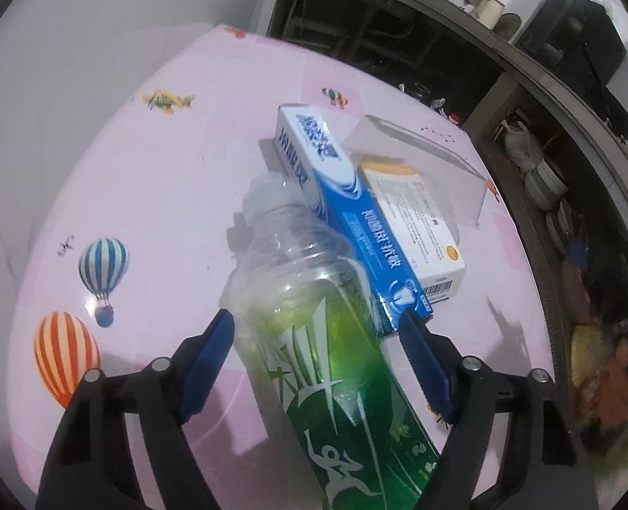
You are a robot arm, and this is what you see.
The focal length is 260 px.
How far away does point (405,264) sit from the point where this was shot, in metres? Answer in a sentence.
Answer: The camera is separated from point (405,264) by 0.156 m.
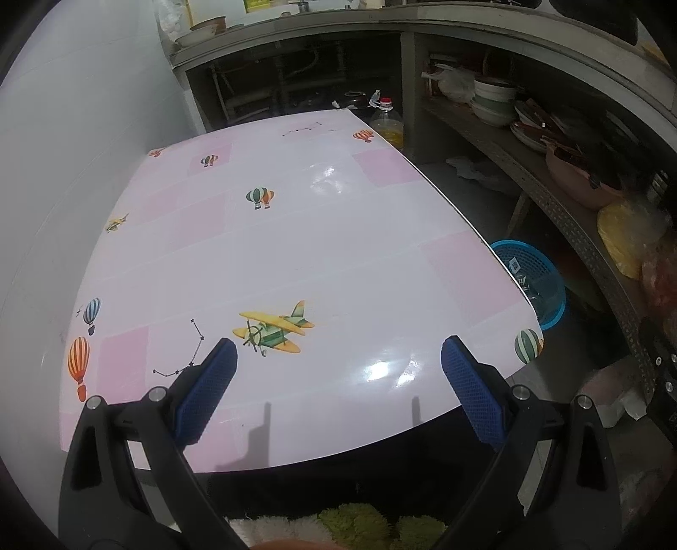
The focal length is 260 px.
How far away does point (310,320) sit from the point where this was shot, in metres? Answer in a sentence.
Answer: The camera is separated from point (310,320) by 0.212 m.
